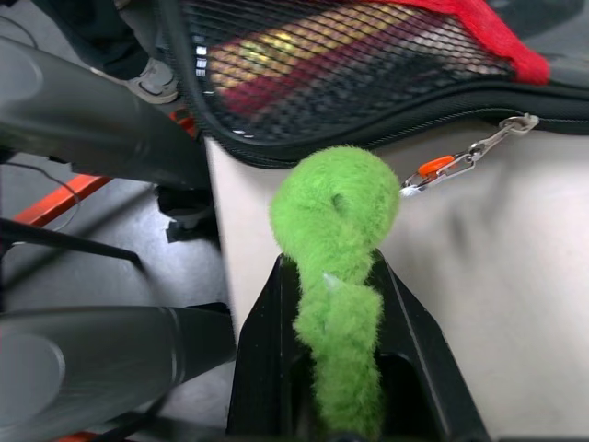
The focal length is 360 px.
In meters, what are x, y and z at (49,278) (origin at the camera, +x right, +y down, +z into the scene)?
(-0.589, 0.142, 0.884)

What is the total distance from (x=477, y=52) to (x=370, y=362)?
122 millimetres

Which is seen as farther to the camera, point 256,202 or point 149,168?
point 149,168

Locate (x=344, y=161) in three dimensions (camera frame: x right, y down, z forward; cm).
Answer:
(1.3, -1.4, 8.4)

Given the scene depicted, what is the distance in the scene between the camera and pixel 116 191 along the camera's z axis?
35.94 inches

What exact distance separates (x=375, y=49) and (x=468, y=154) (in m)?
0.05

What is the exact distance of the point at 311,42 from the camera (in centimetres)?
13.6

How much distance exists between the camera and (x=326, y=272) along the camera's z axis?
0.07 metres

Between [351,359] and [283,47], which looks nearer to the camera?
[351,359]

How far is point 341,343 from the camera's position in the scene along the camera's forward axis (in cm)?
6.1

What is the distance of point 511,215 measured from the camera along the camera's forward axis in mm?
142

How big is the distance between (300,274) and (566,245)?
125 mm

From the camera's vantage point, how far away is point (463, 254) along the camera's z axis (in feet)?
0.45

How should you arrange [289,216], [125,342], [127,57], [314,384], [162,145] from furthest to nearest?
[127,57], [162,145], [125,342], [289,216], [314,384]

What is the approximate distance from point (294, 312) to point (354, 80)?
0.314 feet

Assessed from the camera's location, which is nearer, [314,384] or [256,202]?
[314,384]

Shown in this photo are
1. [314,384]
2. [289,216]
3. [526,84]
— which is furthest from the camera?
[526,84]

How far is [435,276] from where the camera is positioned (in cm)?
13.6

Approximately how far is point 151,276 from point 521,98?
863mm

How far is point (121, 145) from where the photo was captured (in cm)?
37.7

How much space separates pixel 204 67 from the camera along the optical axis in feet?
0.44

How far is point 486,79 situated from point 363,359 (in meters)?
0.11

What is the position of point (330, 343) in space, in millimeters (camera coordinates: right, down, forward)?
(7, 21, 62)
